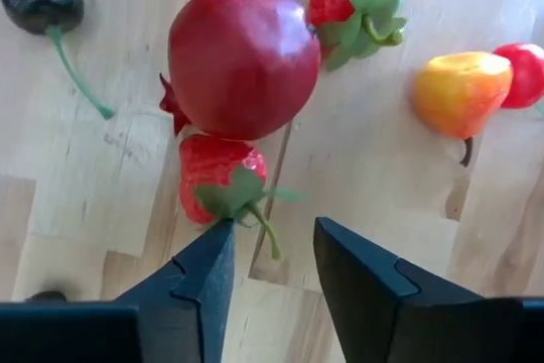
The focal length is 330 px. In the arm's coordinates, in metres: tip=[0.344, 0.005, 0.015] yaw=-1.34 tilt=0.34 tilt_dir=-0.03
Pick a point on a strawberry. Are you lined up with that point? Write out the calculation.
Strawberry: pixel (220, 187)
Spot straight below the gripper: (269, 223)
Offset right in the picture ≈ -0.020 m
Offset up in the picture ≈ 0.017 m
Picture right, in the arm's axes = (cos(yaw), sin(yaw)) = (cos(-1.34), sin(-1.34)) = (0.229, -0.973)
Picture up, in the arm's axes = (-sin(yaw), cos(yaw)) = (0.973, 0.229)
Move = offset right * picture right + offset up * picture up = -0.020 * (0.229, -0.973) + 0.017 * (0.973, 0.229) = (0.012, 0.023) m
Target = tip + move = (0.344, 0.005) + (0.012, 0.023) = (0.356, 0.028) m
Distance to move = sqrt(0.012^2 + 0.023^2) = 0.026 m
Lined up (within 0.02 m)? 0.026 >= 0.02, so no
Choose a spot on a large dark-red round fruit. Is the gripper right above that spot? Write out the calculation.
Large dark-red round fruit: pixel (244, 62)
Spot straight below the gripper: (269, 223)
Offset right in the picture ≈ -0.014 m
Offset up in the picture ≈ 0.050 m
Picture right, in the arm's axes = (cos(yaw), sin(yaw)) = (cos(-1.34), sin(-1.34)) = (0.229, -0.973)
Picture up, in the arm's axes = (-sin(yaw), cos(yaw)) = (0.973, 0.229)
Move = offset right * picture right + offset up * picture up = -0.014 * (0.229, -0.973) + 0.050 * (0.973, 0.229) = (0.045, 0.025) m
Target = tip + move = (0.344, 0.005) + (0.045, 0.025) = (0.389, 0.030) m
Distance to move = sqrt(0.045^2 + 0.025^2) = 0.051 m
Lined up (within 0.02 m)? 0.051 >= 0.02, so no
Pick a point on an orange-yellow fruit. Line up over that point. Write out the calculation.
Orange-yellow fruit: pixel (461, 91)
Spot straight below the gripper: (269, 223)
Offset right in the picture ≈ 0.065 m
Offset up in the picture ≈ 0.050 m
Picture right, in the arm's axes = (cos(yaw), sin(yaw)) = (cos(-1.34), sin(-1.34)) = (0.229, -0.973)
Picture up, in the arm's axes = (-sin(yaw), cos(yaw)) = (0.973, 0.229)
Move = offset right * picture right + offset up * picture up = 0.065 * (0.229, -0.973) + 0.050 * (0.973, 0.229) = (0.064, -0.052) m
Target = tip + move = (0.344, 0.005) + (0.064, -0.052) = (0.408, -0.047) m
Distance to move = sqrt(0.064^2 + (-0.052)^2) = 0.082 m
Lined up already (within 0.02 m)? 0.082 >= 0.02, so no
